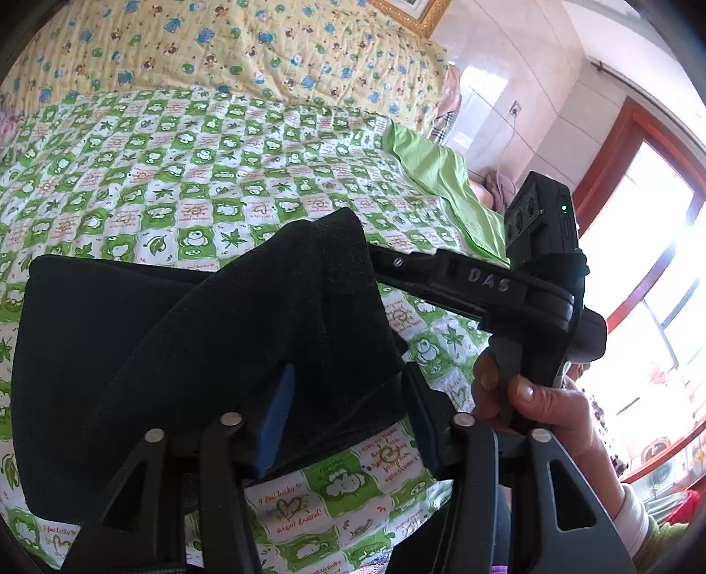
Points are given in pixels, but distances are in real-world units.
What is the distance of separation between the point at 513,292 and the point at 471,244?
0.36 meters

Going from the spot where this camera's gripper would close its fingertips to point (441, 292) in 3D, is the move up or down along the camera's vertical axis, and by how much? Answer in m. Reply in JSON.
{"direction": "up", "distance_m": 0.038}

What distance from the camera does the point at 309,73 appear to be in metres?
0.47

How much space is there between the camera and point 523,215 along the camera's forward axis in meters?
0.17

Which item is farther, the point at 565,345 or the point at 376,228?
the point at 376,228

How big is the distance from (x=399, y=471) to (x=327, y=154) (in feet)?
1.71

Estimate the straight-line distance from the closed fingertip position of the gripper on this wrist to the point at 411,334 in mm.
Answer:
128

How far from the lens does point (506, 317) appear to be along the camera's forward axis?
0.13 m

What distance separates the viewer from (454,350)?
0.25 meters

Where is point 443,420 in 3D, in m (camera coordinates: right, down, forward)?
(0.031, 0.040, 0.077)

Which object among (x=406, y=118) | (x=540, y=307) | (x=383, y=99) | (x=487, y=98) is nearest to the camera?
(x=540, y=307)

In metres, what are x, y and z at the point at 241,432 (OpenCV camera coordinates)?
(-0.031, 0.040, 0.069)

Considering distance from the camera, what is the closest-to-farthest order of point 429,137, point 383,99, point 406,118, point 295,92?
point 295,92 → point 383,99 → point 406,118 → point 429,137

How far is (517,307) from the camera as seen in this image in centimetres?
12.3

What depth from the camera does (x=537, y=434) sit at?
6.2 centimetres

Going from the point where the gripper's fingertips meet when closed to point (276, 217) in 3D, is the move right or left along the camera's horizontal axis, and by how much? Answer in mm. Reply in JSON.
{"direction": "left", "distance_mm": 84}

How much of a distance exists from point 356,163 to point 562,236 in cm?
44.1

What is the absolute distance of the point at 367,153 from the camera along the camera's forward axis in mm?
567

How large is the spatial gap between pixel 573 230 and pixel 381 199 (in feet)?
1.10

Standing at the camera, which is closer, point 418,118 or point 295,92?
point 295,92

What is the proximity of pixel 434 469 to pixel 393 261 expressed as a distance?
125 millimetres

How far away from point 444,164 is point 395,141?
0.620 ft

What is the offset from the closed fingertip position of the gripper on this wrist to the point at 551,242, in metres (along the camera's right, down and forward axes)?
(0.130, -0.069, 0.003)

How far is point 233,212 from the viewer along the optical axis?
0.28 meters

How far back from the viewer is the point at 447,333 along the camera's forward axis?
10.21 inches

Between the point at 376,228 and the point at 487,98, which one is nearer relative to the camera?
the point at 376,228

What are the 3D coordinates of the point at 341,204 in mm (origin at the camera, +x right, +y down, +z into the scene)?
(-7, -132, 371)
